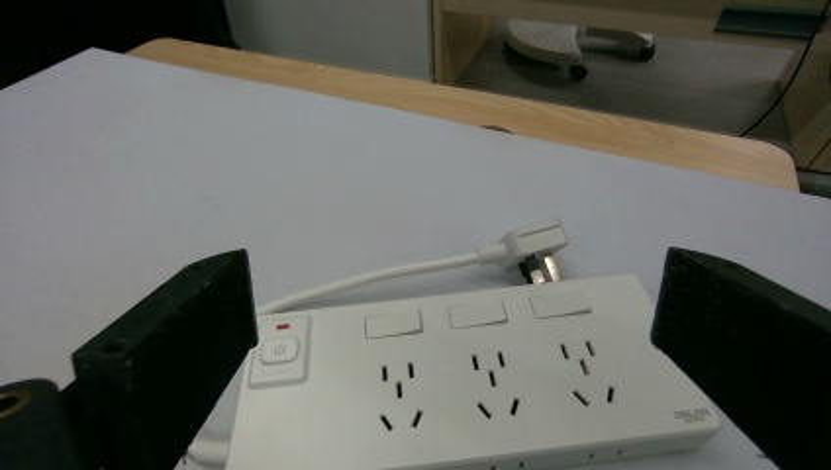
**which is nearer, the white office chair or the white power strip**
white power strip

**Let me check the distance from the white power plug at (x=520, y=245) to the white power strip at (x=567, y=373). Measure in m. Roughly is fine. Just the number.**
0.07

